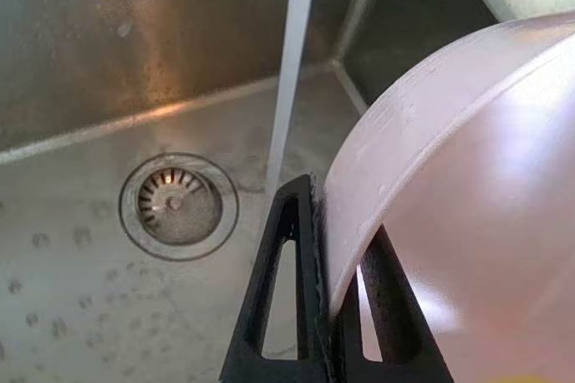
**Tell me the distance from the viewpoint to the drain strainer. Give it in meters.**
0.534m.

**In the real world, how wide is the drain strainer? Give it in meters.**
0.114m.

